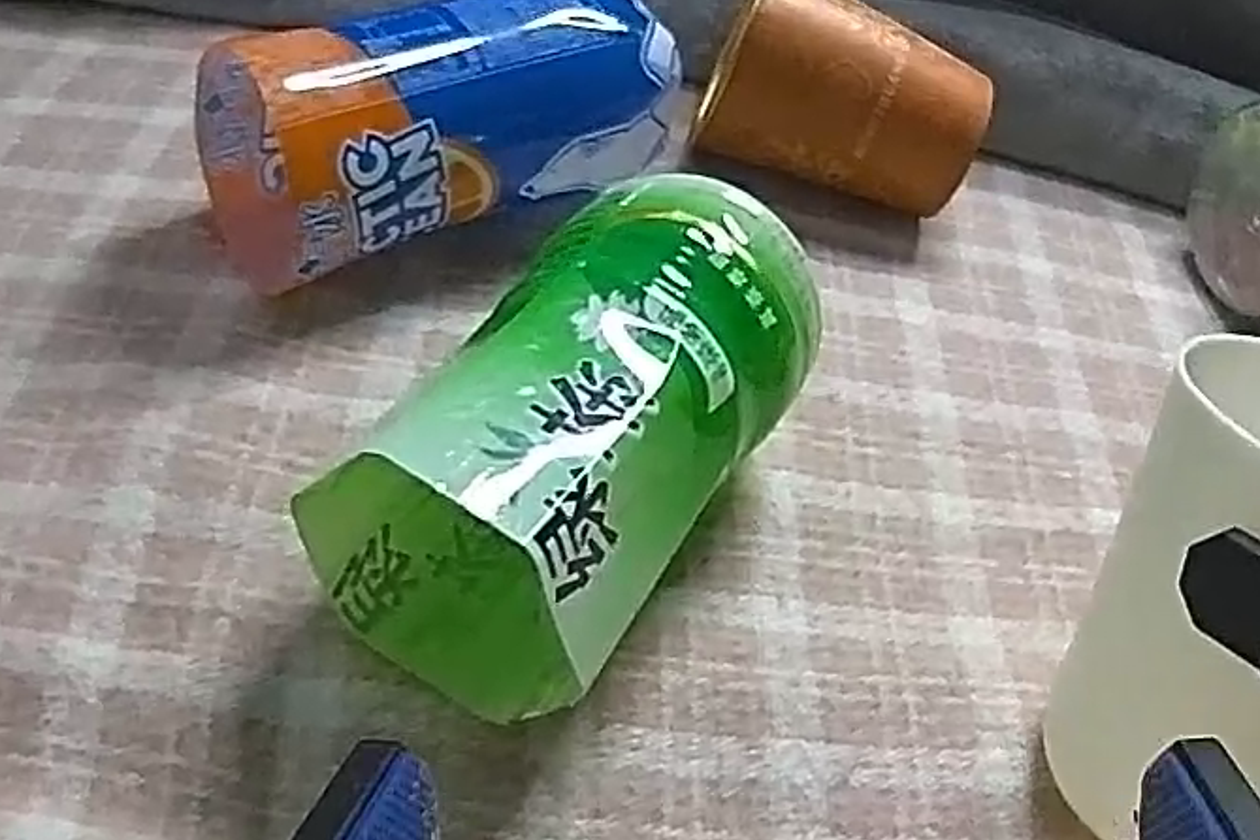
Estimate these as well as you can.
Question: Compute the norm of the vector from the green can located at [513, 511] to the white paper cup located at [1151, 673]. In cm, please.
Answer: The distance is about 11.4 cm.

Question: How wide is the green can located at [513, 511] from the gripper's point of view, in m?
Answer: Around 0.053 m, I'd say.

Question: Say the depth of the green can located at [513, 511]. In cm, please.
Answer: The camera is 17.4 cm from the green can located at [513, 511].

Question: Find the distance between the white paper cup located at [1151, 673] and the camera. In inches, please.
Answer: The camera is 7.8 in from the white paper cup located at [1151, 673].

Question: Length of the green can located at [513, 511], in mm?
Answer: Somewhere around 120 mm.

